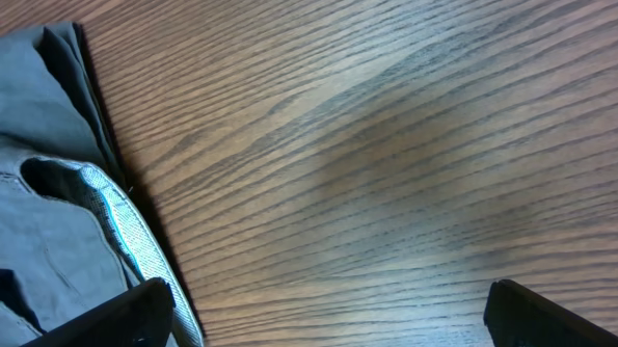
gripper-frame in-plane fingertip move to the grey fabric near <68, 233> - left 8 inches, down 3 inches
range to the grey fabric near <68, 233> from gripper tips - 10 inches
